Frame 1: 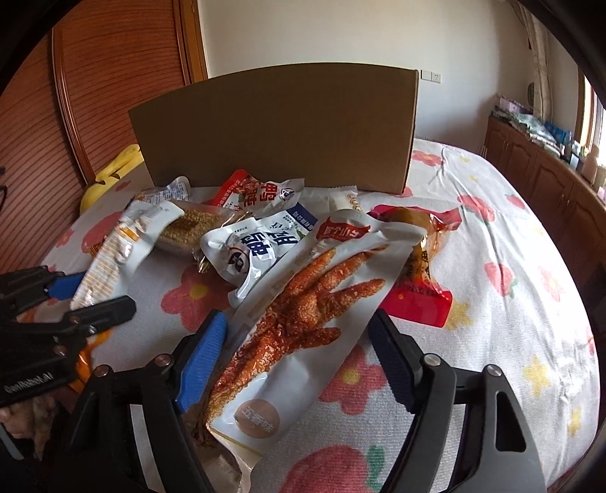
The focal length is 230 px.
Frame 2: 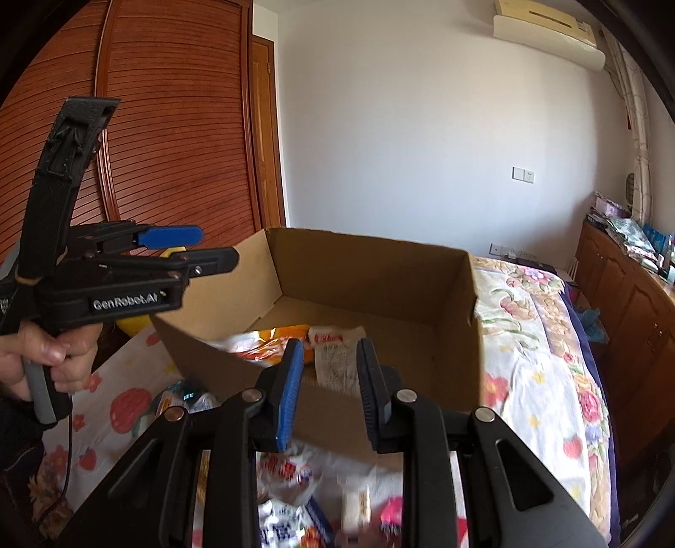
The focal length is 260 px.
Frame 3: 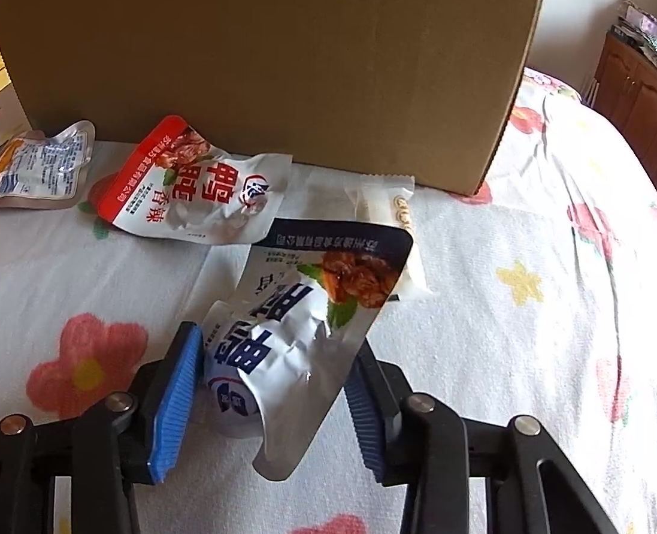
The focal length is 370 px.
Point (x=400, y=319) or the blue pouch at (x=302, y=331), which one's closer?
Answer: blue pouch at (x=302, y=331)
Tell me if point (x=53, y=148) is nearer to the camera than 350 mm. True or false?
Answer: true
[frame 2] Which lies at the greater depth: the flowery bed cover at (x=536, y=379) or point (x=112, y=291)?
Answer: flowery bed cover at (x=536, y=379)
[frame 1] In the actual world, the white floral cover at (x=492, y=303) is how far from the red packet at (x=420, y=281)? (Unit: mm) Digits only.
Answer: 68
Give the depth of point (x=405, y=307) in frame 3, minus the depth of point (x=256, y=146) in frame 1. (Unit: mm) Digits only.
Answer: -55
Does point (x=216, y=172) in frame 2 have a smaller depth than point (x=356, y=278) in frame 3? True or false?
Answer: false
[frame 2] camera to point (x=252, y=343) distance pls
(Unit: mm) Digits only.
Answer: 297
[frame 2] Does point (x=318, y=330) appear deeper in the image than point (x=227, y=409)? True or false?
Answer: true
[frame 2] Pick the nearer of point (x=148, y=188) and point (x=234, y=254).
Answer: point (x=234, y=254)
